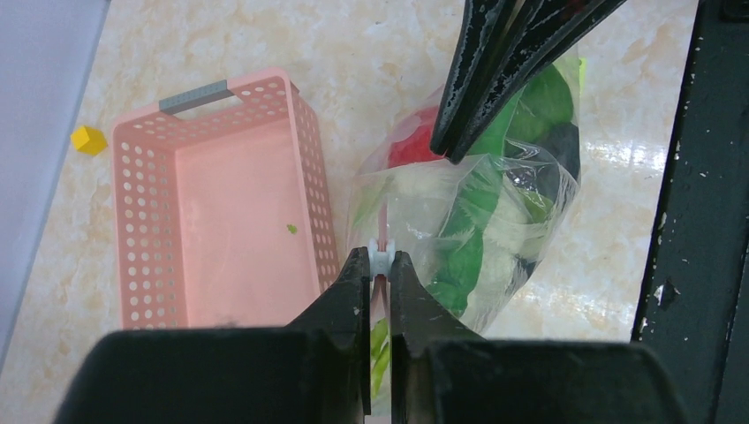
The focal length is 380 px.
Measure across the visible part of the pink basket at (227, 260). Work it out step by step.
Real size ≈ 21.5 cm
Opposite edges: (115, 210), (326, 192)
Apparent size = √((326 − 115)² + (210 − 192)²) = 212 px
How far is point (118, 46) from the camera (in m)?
0.520
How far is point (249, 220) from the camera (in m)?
0.435
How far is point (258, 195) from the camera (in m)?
0.436
